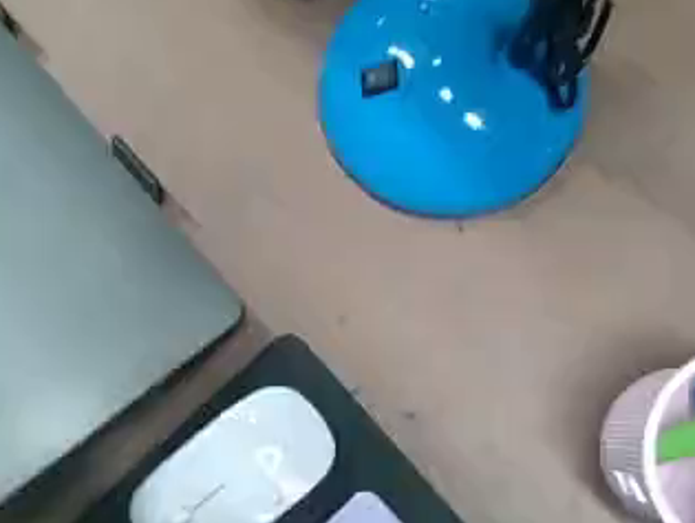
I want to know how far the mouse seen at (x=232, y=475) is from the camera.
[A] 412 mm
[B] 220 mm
A

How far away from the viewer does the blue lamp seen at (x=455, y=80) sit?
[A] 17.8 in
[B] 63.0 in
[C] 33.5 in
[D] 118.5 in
A

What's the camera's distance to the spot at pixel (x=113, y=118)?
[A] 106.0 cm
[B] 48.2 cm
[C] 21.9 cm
B

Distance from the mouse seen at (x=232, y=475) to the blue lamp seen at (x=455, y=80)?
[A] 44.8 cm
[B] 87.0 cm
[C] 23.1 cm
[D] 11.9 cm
C

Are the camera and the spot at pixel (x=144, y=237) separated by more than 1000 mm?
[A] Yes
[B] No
B

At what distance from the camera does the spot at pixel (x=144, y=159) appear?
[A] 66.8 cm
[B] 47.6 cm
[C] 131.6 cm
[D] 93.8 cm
B

